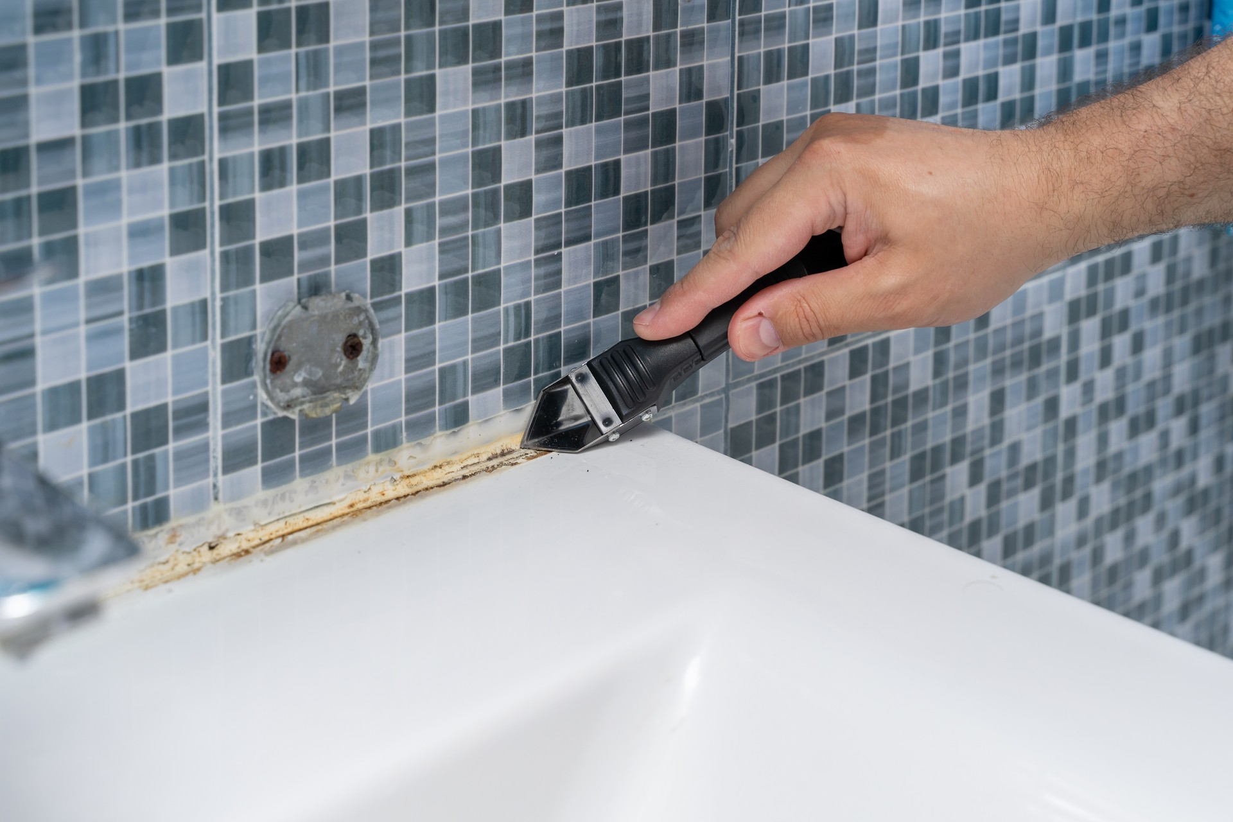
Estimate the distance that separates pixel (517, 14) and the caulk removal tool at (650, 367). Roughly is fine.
14 cm
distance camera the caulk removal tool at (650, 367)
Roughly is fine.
72 cm
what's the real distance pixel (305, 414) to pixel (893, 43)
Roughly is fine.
32 cm
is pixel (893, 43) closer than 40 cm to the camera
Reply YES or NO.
NO
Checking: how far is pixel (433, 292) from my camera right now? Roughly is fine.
70 cm
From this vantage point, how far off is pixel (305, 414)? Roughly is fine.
68 cm
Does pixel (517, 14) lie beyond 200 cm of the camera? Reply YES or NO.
NO
